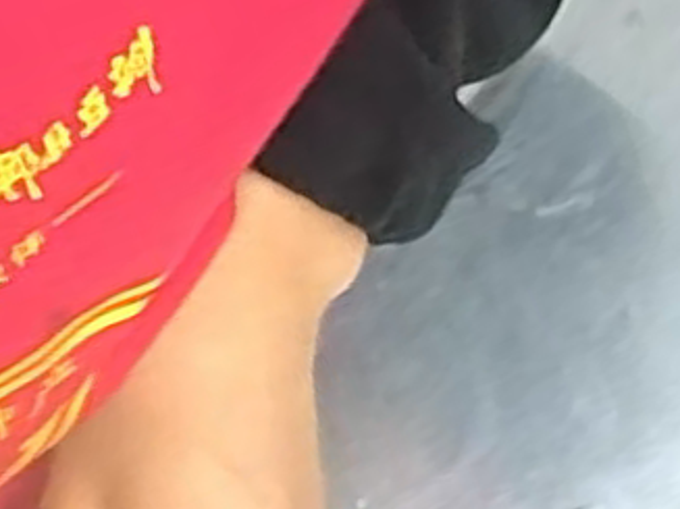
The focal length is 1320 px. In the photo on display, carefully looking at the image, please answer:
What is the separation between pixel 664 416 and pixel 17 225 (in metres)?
0.28

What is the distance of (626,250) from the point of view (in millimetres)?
466

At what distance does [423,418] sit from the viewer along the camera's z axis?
1.488ft

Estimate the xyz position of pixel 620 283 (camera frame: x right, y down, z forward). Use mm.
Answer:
(99, 10, 461)

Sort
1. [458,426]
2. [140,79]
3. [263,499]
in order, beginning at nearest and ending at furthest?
1. [140,79]
2. [263,499]
3. [458,426]

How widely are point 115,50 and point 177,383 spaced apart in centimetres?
13.4

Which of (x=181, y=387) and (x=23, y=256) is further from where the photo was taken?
(x=181, y=387)

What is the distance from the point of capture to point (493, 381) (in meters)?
0.46

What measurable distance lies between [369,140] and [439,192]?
0.03m

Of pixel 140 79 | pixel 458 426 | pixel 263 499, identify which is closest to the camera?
pixel 140 79

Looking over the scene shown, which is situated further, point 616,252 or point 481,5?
point 616,252

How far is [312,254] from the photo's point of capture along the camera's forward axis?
347 mm

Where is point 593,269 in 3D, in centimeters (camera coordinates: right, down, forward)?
(9.0, 0.5, 46.5)

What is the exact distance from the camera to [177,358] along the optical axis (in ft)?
1.06

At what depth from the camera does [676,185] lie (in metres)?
0.48

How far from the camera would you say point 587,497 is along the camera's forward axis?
429mm

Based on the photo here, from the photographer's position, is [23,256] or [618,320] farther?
[618,320]

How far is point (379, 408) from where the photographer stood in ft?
1.50

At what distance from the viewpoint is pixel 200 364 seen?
32.6cm

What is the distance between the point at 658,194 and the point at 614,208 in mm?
17

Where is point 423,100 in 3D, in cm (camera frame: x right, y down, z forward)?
(2.1, -3.9, 33.7)

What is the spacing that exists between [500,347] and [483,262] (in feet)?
0.11

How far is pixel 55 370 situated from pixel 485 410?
0.746 ft
